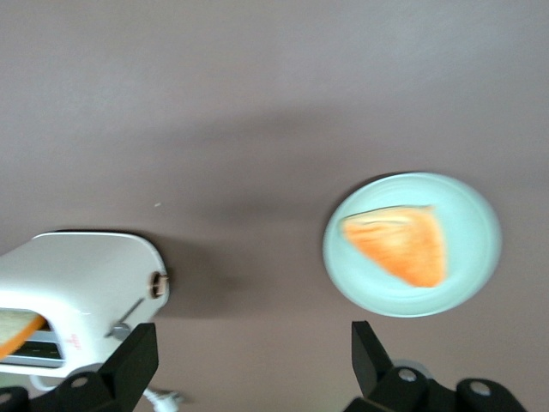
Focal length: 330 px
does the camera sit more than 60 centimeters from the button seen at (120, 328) no
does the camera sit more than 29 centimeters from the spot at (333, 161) yes
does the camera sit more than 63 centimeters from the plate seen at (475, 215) no
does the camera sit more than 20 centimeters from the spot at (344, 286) yes
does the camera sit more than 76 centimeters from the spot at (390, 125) no
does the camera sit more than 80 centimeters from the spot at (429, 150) no
